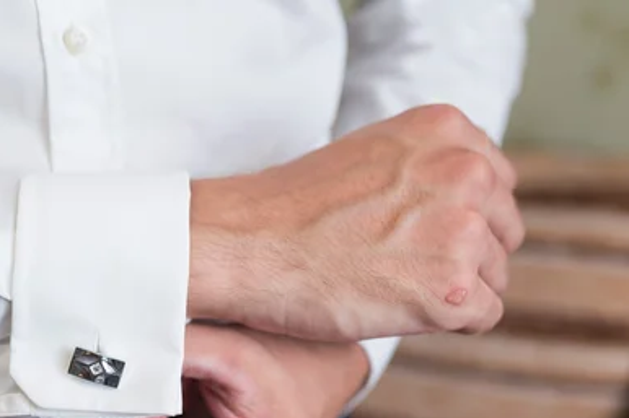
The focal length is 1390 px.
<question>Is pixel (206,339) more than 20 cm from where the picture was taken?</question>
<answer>yes</answer>
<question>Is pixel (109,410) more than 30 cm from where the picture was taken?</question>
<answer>yes</answer>
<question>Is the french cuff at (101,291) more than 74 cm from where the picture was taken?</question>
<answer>no</answer>
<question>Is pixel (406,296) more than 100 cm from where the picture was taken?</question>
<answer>no</answer>
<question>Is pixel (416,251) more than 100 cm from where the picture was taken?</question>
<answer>no</answer>
